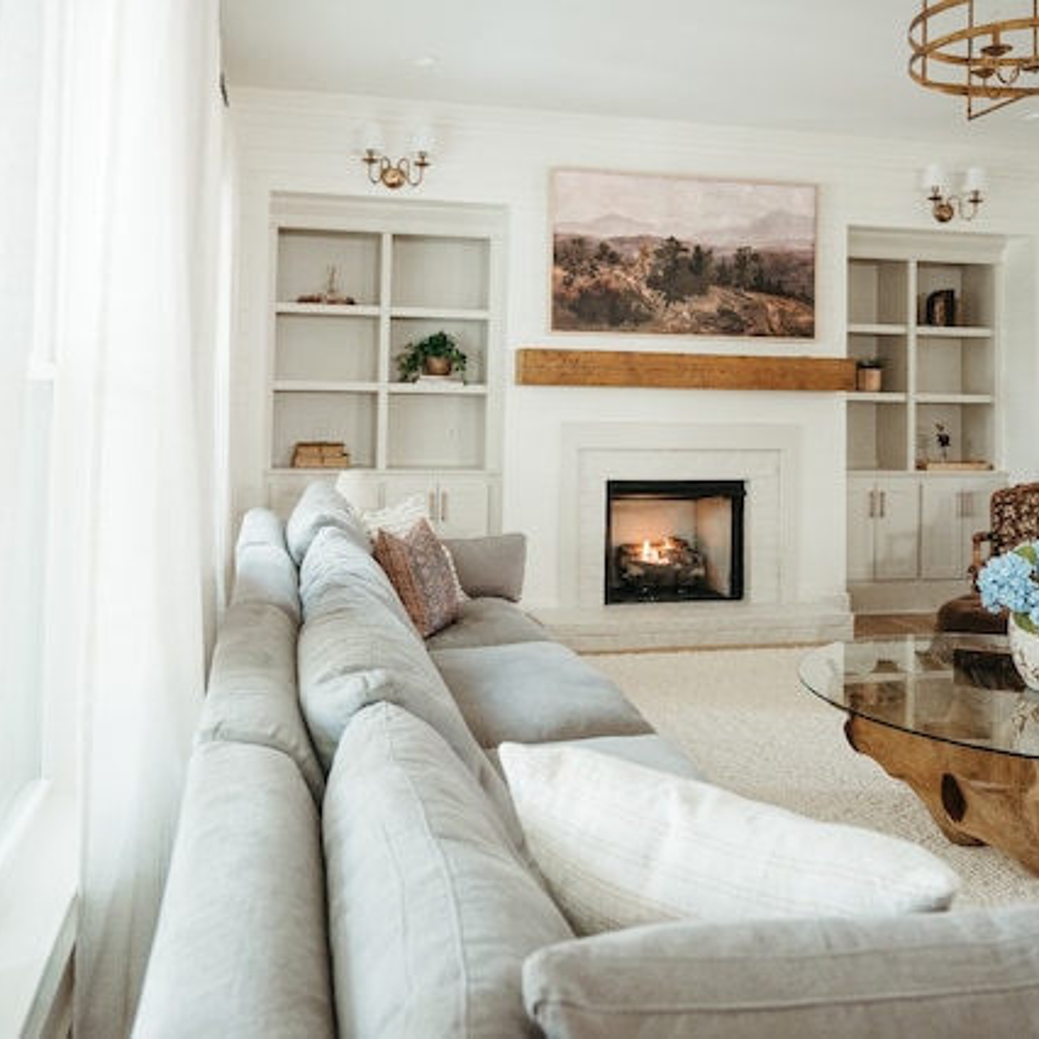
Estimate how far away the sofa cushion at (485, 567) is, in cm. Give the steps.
Edge pixels: (443, 541), (528, 541)
True span ≈ 34.7 cm
Span in pixels = 528 - 443 = 85 px
Focal length ≈ 980 px
Depth = focal length · true span / span in pixels = 980 · 34.7 / 85 = 400.1 cm
